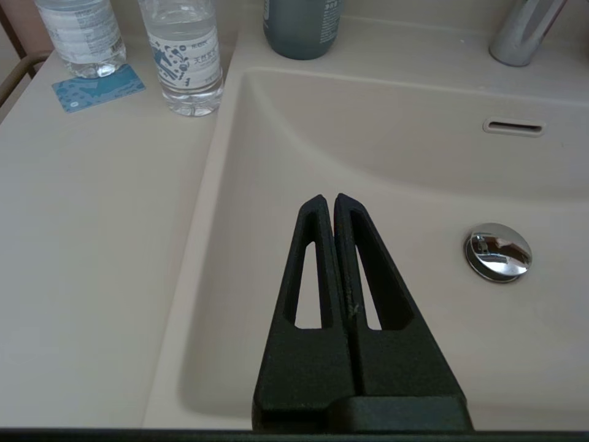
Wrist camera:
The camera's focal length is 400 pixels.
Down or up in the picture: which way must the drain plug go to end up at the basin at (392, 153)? up
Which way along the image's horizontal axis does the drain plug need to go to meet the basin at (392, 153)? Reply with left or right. left
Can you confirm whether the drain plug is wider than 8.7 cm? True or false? false
